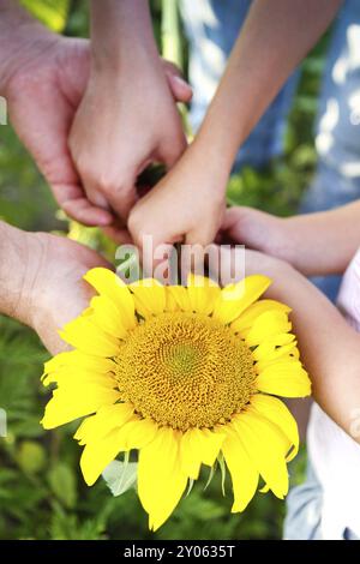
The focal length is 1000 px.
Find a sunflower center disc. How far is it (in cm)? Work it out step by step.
Pixel: (185, 371)
Edge pixels: (117, 359), (253, 382)
Size in pixels = sqrt((253 - 117)**2 + (382 - 359)**2) = 138 px
Actual size ~ 7.6 cm
Distance = focal length * actual size / size in pixels = 1000 * 7.6 / 138 = 55.1 cm
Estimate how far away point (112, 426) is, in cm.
51.4
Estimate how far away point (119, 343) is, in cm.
55.4
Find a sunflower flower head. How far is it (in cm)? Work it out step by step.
Pixel: (181, 385)
Edge pixels: (54, 357), (292, 417)
Size in pixels = sqrt((292 - 54)**2 + (417 - 357)**2) = 245 px
Actual size ~ 13.2 cm
Distance = focal length * actual size / size in pixels = 1000 * 13.2 / 245 = 53.9 cm
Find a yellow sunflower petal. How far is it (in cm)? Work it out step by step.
Pixel: (161, 477)
Edge pixels: (155, 529), (165, 427)
Size in pixels = sqrt((165 - 155)**2 + (529 - 427)**2) = 102 px
Actual size ~ 5.2 cm
Distance = focal length * actual size / size in pixels = 1000 * 5.2 / 102 = 51.0 cm
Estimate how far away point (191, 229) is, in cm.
64.2
